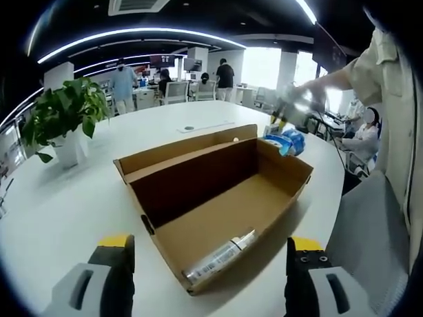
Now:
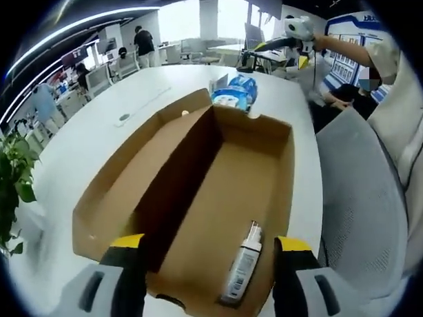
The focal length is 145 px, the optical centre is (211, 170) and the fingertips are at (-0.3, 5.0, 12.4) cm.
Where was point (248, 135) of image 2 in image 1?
[274, 169]
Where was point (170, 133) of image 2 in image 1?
[216, 146]
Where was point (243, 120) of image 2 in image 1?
[275, 156]
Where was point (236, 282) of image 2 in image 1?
[208, 266]
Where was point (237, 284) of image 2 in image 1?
[207, 268]
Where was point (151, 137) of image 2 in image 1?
[203, 148]
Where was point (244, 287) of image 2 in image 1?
[211, 274]
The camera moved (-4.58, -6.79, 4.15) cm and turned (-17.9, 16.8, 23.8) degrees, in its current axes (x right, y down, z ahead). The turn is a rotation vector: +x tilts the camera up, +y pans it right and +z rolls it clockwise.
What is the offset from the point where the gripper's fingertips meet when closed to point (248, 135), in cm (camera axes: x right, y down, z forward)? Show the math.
Match in image 1: (274, 169)
Lens distortion: too large to triangulate
Depth by eye: about 27.4 cm
Right of the camera: about 7.3 cm
Down from the camera: about -7.0 cm
Offset = (right, down, depth) - fingertips = (7.3, -7.0, 27.4) - (-0.3, 5.0, 12.4) = (7.6, -12.0, 15.0) cm
Between the fingers? no
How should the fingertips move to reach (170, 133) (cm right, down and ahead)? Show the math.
Match in image 1: (216, 146)
Lens distortion: small
With the camera's turn undone = (216, 146) rotated by (17.9, -16.8, -23.8) degrees = (149, 104)
Shift in y = 104 - 133 = -29 px
Pixels from centre = 104 - 170 = -66 px
Depth = (focal length * move down - pixels from centre * move ahead) / shift = (145 * (-6.79) - (-66) * 4.15) / (-29) = (-984.55 - (-273.9)) / (-29) = -710.65 / (-29) = 24.5 cm
Right of the camera: about -7.3 cm
Down from the camera: about -6.6 cm
Offset = (right, down, depth) - fingertips = (-7.3, -6.6, 24.5) - (-0.3, 5.0, 12.4) = (-7.0, -11.6, 12.1) cm
Between the fingers? no
